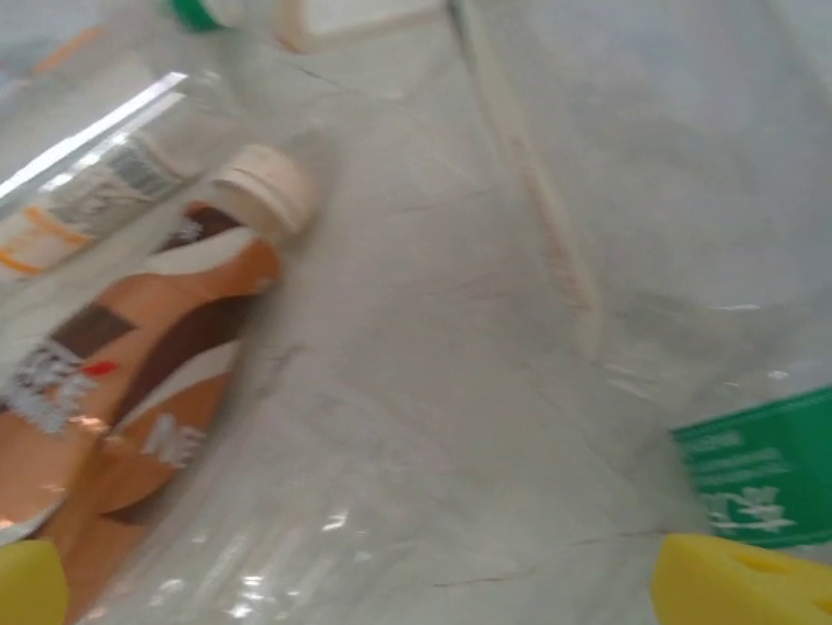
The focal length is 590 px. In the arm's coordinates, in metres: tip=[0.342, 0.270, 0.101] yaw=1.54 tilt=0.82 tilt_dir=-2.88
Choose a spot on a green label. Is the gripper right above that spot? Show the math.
Green label: at (760, 463)
Going straight down, the gripper lands at: (445, 552)
Offset right in the picture ≈ 0.071 m
Offset up in the picture ≈ 0.017 m
Picture right, in the arm's axes = (cos(yaw), sin(yaw)) = (cos(1.54), sin(1.54)) = (0.031, 1.000)
Picture up, in the arm's axes = (-sin(yaw), cos(yaw)) = (-1.000, 0.031)
Move = offset right × picture right + offset up × picture up = 0.071 × (0.031, 1.000) + 0.017 × (-1.000, 0.031) = (-0.015, 0.072) m
Target = tip + move = (0.342, 0.270) + (-0.015, 0.072) = (0.327, 0.342) m
Length of the move = √((-0.015)² + 0.072²) = 0.074 m
Lined up (within 0.02 m)? 0.074 ≥ 0.02, so no
